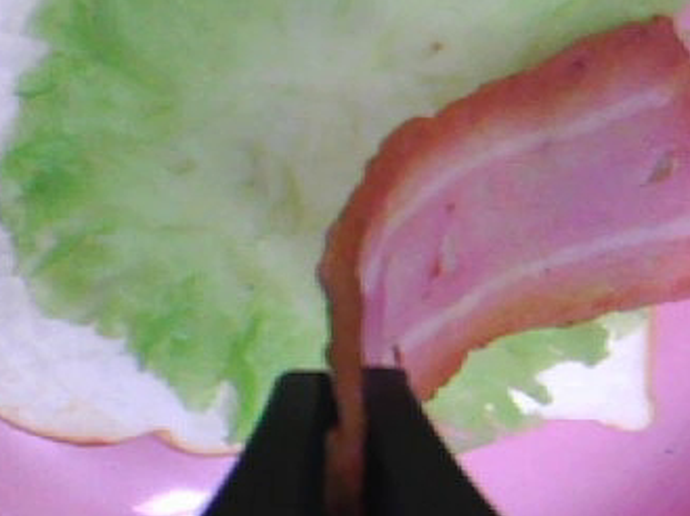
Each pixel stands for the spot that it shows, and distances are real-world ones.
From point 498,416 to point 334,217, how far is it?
1.87 inches

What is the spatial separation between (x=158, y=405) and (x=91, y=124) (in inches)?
1.99

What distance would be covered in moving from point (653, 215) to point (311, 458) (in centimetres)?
9.6

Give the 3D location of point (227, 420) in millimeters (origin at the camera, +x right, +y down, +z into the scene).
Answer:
(-20, 28, 181)

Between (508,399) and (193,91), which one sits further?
(508,399)

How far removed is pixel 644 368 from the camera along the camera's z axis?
0.192 m

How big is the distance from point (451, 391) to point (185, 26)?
78 millimetres

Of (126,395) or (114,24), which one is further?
(126,395)

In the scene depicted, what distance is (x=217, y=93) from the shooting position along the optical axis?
0.161 m

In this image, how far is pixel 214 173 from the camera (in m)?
0.166

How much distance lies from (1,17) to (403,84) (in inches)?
2.51

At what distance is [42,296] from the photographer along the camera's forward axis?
0.169 metres

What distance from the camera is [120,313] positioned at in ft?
0.563

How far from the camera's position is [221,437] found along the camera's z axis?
0.183 m

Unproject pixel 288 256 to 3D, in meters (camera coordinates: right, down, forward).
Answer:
(-0.009, 0.000, 0.173)

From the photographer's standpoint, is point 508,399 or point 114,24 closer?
point 114,24

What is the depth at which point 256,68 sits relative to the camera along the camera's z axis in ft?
0.528

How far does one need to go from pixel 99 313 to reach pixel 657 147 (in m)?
0.096

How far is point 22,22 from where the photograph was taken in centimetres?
15.6

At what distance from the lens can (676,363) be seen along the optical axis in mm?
208

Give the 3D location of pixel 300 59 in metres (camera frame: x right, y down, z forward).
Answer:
(-0.007, -0.032, 0.162)
